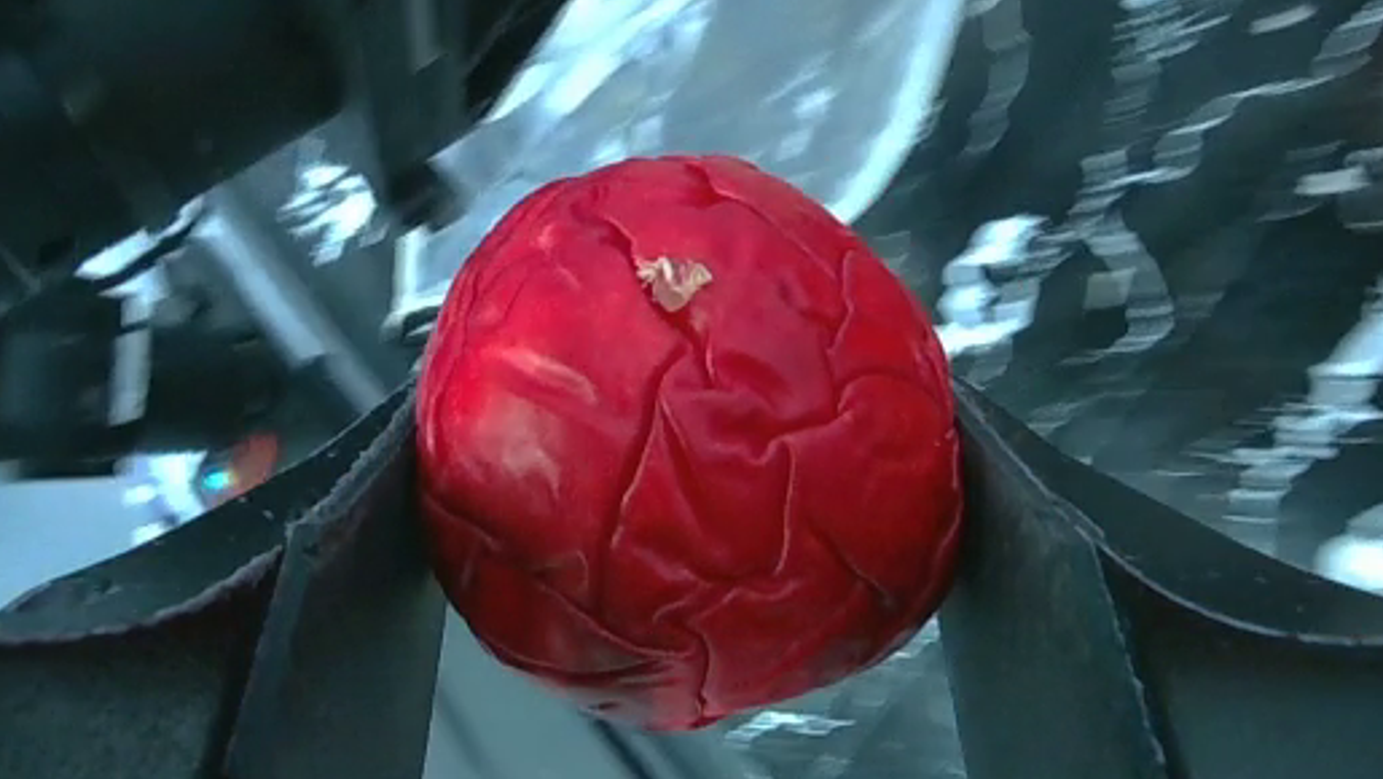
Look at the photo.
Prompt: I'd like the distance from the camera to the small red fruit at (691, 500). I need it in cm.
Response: 10.1 cm

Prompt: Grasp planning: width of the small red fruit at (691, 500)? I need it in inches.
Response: 2.3 in

